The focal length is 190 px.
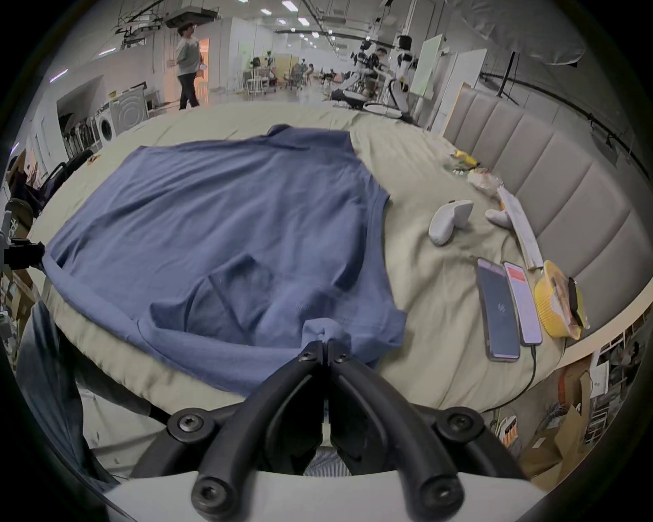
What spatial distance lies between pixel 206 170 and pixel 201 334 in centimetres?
29.5

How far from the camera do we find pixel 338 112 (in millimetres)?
663

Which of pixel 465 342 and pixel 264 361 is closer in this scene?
pixel 264 361

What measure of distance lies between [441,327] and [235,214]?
287 mm

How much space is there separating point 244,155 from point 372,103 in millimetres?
2912

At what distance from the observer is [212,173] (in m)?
0.273

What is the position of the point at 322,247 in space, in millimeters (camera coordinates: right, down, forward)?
(-5, -15, 215)

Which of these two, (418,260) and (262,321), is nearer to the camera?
(262,321)

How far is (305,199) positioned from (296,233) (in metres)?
0.069

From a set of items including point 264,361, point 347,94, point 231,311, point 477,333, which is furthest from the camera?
point 347,94

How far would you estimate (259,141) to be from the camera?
1.108 ft

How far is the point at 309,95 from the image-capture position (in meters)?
3.607

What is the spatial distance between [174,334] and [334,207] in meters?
0.243

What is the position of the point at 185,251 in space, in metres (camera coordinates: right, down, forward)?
(-0.165, -0.012, 0.186)

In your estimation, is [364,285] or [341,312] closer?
[341,312]

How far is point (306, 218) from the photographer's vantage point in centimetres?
24.6

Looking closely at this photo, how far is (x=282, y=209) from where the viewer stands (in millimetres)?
249

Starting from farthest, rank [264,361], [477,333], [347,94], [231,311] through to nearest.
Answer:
[347,94]
[477,333]
[231,311]
[264,361]

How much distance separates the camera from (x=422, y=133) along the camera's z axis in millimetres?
715

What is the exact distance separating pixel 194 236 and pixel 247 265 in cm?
9.0

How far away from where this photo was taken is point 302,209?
0.256 metres

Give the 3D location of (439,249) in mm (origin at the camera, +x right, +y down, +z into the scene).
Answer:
(164, -17, 252)

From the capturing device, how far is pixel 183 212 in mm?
220
